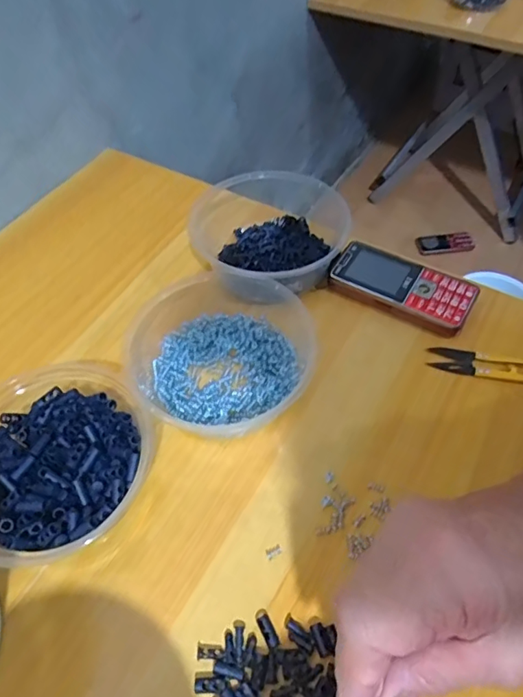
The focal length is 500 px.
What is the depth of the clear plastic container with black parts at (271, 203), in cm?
47.3
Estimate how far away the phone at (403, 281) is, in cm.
45.7
